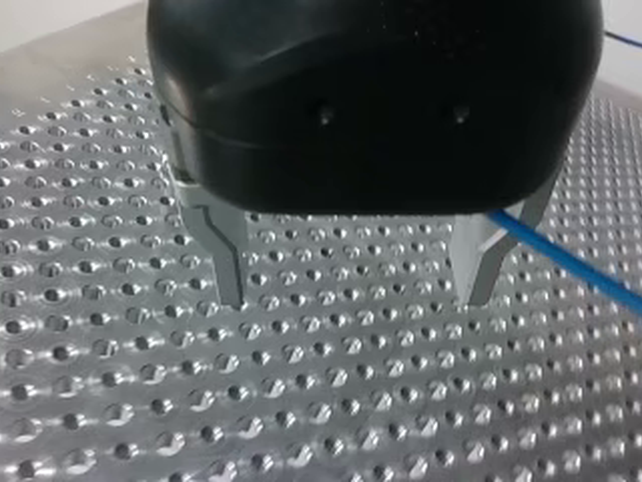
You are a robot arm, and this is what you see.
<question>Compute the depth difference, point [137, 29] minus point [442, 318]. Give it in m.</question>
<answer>by 0.135 metres</answer>
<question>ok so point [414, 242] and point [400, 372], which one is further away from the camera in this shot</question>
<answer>Point [414, 242] sits farther back.</answer>
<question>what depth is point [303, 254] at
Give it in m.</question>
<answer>0.300 metres or so.</answer>
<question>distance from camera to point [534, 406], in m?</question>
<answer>Around 0.269 metres.</answer>
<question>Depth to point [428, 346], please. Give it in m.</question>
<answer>Looks like 0.274 metres.</answer>
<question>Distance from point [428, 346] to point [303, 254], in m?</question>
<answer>Around 0.075 metres.</answer>
